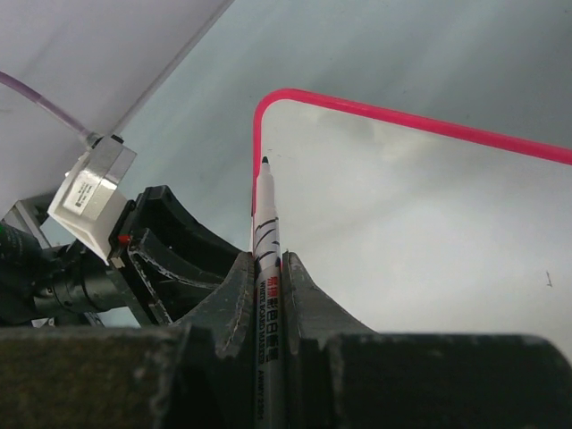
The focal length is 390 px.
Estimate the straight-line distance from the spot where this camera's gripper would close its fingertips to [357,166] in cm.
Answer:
11.4

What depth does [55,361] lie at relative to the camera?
32 mm

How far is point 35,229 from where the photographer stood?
1.949 feet

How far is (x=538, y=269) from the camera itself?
0.223 meters

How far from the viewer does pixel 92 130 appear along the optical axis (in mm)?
619

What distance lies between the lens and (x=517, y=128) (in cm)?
41.4

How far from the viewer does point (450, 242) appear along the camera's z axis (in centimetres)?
24.3

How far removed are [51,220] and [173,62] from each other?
31.5cm

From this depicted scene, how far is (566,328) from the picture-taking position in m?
0.229

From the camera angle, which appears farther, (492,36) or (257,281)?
(492,36)

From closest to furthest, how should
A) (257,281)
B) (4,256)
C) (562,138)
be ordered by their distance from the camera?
(257,281)
(4,256)
(562,138)

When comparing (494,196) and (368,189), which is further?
(368,189)

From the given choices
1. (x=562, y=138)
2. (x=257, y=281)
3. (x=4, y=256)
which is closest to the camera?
(x=257, y=281)

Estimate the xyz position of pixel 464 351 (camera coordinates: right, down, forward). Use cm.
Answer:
(1.5, 1.2, 3.4)

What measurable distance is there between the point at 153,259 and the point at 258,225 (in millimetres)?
136

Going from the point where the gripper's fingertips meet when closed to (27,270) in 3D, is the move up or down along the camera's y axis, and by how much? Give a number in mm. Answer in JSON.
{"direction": "down", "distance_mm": 22}

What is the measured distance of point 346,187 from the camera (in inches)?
9.96

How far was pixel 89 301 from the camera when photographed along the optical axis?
28.2 centimetres

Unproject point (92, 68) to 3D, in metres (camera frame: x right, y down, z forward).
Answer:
(-0.286, -0.215, 0.553)

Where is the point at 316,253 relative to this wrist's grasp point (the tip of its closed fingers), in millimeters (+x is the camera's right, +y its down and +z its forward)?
(30, 13, 152)

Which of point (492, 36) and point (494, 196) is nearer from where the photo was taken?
point (494, 196)

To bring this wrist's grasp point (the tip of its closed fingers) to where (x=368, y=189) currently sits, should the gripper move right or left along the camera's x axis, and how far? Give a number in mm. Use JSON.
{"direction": "right", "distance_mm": 58}

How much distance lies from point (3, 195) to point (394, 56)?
61.2 cm

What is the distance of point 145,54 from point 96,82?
0.088 meters

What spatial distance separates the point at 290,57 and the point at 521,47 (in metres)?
0.273

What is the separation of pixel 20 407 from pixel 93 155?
236 millimetres

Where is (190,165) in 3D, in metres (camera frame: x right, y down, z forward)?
(-0.133, -0.068, 0.530)
